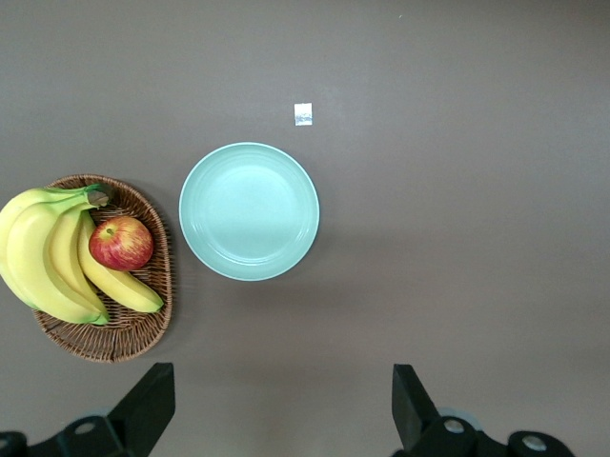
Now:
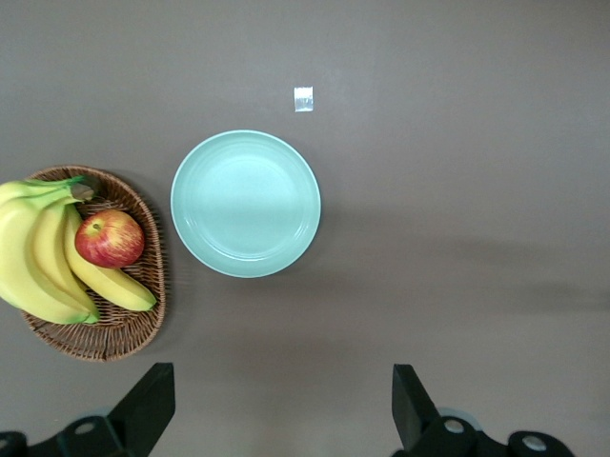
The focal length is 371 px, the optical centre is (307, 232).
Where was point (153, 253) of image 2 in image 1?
[162, 257]
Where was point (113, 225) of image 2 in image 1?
[126, 229]
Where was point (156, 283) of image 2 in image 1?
[164, 286]
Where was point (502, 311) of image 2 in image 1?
[493, 314]
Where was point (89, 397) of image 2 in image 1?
[95, 399]
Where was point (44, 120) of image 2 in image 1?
[62, 133]
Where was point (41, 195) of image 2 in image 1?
[60, 201]
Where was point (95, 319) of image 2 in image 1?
[105, 320]
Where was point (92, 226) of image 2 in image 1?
[106, 230]
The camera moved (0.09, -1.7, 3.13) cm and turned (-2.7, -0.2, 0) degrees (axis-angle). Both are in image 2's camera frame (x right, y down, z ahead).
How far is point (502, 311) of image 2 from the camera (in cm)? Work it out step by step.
In image 1: (493, 314)
Lens distortion: small
Without the rotation = (493, 314) rotated by (2.7, 0.2, 0) degrees = (493, 296)
Shift in y = 296 − 311 = -15 px
Pixels from centre = 296 − 232 = 64 px
Depth = (focal length × move down − pixels from centre × move ahead) / shift = (371 × (-1.7) − 64 × 3.13) / (-15) = (-630.7 − 200.32) / (-15) = -831.02 / (-15) = 55.4 cm
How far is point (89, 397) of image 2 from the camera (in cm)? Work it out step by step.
In image 1: (95, 399)
Lens distortion: small
Without the rotation = (95, 399) rotated by (2.7, 0.2, 0) degrees = (101, 378)
Shift in y = 378 − 397 = -19 px
Pixels from centre = 378 − 232 = 146 px
Depth = (focal length × move down − pixels from centre × move ahead) / shift = (371 × (-1.7) − 146 × 3.13) / (-19) = (-630.7 − 456.98) / (-19) = -1087.68 / (-19) = 57.2 cm
